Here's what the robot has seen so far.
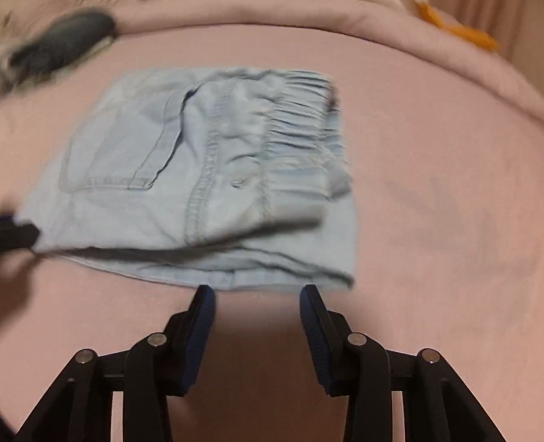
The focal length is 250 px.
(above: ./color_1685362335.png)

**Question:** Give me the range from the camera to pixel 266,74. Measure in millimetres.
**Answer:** 166

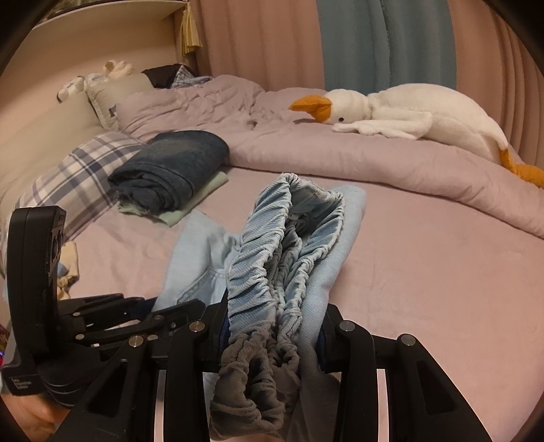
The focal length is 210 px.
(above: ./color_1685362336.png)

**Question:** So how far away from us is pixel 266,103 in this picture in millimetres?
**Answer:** 838

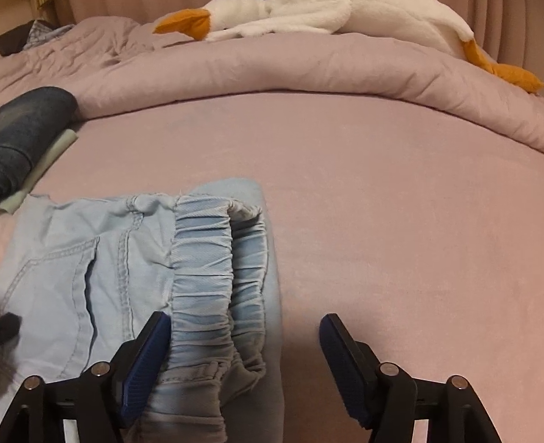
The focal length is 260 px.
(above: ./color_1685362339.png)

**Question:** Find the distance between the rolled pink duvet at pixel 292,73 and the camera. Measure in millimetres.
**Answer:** 315

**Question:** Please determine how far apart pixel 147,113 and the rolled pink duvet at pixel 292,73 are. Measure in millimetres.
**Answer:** 219

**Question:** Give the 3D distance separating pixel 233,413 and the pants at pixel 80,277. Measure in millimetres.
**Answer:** 117

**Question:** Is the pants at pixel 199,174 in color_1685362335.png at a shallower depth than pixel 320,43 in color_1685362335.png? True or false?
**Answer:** True

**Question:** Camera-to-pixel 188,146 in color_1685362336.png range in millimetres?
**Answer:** 381

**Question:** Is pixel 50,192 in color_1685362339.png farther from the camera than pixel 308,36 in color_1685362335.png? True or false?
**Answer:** False

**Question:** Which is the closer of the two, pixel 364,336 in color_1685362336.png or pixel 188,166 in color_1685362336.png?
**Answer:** pixel 364,336 in color_1685362336.png

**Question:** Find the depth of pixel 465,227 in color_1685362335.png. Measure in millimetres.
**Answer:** 159

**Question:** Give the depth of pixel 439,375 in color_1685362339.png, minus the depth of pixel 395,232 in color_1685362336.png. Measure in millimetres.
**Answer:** -169

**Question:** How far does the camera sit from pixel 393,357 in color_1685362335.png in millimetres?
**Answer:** 71

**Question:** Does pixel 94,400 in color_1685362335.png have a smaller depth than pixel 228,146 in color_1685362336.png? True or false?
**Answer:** True

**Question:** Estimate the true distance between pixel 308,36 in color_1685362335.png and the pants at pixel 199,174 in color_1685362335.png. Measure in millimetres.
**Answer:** 409

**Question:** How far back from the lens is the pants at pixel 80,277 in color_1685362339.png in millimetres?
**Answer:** 124

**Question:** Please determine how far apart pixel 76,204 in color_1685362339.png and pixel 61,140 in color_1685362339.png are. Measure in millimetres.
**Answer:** 264

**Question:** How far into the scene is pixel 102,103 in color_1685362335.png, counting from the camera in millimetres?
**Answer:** 177

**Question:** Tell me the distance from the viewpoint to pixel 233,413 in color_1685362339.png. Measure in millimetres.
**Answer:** 83

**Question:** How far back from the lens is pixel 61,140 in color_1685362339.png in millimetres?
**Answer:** 303

